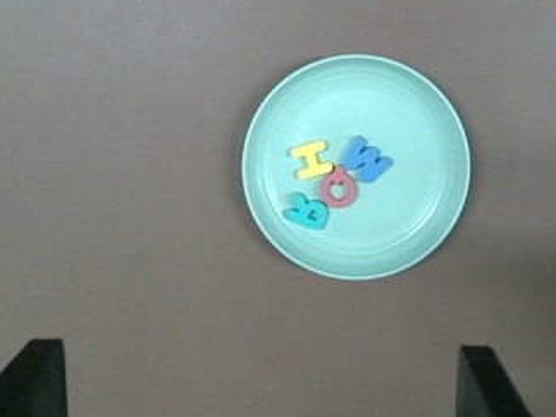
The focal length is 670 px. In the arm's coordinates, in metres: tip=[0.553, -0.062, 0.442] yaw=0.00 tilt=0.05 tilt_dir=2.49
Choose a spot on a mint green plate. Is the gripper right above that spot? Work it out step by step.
Mint green plate: at (336, 100)
Spot straight below the gripper: (312, 166)
Gap right in the image ≈ 0.022 m
Gap up in the image ≈ 0.059 m
Image right, in the arm's axes = (cos(yaw), sin(yaw)) = (cos(0.00), sin(0.00)) = (1.000, 0.000)
Image up, in the arm's axes = (-sin(yaw), cos(yaw)) = (0.000, 1.000)
Move = gap right × image right + gap up × image up = 0.022 × (1.000, 0.000) + 0.059 × (0.000, 1.000) = (0.022, 0.059) m
Goal = tip + move = (0.553, -0.062) + (0.022, 0.059) = (0.575, -0.003) m
Length of the move = √(0.022² + 0.059²) = 0.063 m
Lined up (within 0.02 m)? 0.063 ≥ 0.02, so no
